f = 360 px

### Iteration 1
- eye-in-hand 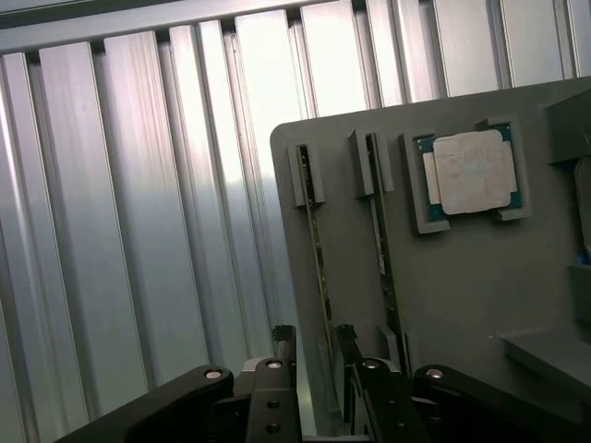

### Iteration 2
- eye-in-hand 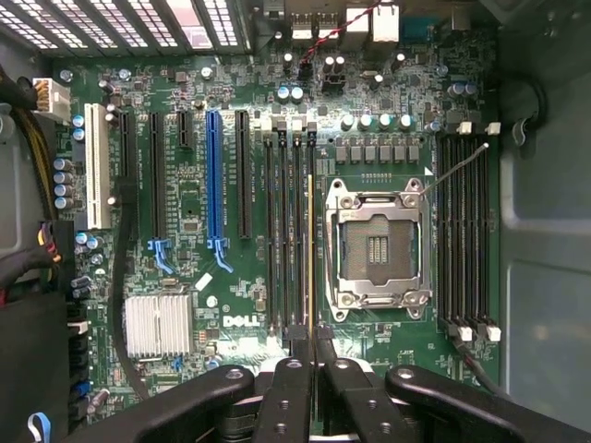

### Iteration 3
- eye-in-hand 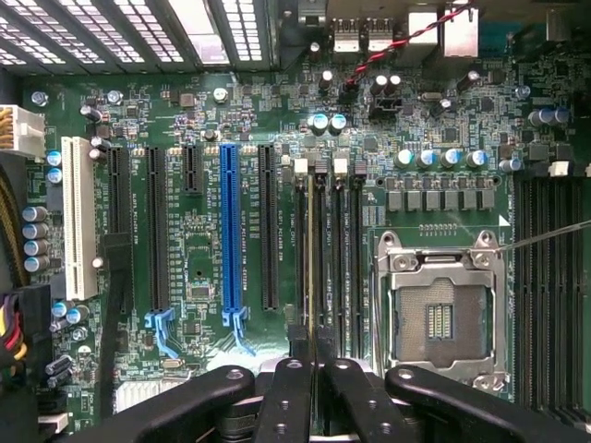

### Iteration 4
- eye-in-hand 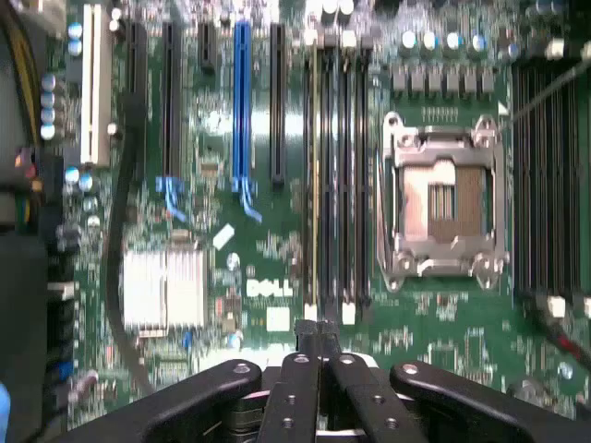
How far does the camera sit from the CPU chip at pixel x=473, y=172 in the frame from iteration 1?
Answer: 19.6 centimeters
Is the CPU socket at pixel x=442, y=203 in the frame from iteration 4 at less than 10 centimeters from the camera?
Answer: no
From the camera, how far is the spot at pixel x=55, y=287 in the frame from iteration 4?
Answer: 20.0 centimeters
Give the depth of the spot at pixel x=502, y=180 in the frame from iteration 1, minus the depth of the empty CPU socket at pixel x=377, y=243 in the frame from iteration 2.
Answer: -6.7 centimeters
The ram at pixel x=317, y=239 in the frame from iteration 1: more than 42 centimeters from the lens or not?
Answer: no
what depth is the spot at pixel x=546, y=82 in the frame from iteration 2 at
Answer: 22.1 centimeters
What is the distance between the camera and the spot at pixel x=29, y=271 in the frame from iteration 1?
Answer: 21.9 centimeters
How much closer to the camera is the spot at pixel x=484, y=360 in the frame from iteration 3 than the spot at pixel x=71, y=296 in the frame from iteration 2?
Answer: 5.6 centimeters
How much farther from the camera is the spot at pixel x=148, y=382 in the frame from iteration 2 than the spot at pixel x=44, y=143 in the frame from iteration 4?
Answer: 5.7 centimeters
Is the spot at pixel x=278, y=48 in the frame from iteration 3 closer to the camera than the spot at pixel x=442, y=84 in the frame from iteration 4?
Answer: yes
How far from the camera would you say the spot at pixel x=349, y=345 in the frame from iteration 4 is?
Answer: 21.0 centimeters
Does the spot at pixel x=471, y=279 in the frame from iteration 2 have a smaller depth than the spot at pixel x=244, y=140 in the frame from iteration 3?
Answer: no
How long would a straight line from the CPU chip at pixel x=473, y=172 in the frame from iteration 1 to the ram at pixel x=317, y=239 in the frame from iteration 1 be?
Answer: 9.2 centimeters
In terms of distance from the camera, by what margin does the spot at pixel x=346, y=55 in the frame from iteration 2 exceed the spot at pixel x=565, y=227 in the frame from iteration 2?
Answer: 5.3 centimeters
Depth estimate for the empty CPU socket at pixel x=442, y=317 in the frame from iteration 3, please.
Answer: 20.6 centimeters
